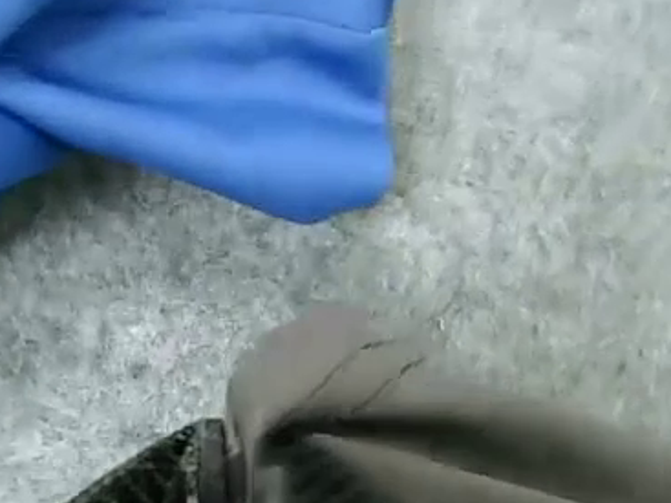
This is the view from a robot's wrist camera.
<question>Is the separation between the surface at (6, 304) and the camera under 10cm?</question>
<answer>No</answer>
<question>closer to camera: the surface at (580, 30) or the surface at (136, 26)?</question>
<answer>The surface at (136, 26)</answer>
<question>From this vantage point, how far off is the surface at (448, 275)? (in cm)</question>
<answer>18.4cm</answer>
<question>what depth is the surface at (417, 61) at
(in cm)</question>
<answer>19.2cm</answer>
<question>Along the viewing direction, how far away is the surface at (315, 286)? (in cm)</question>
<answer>17.8cm</answer>
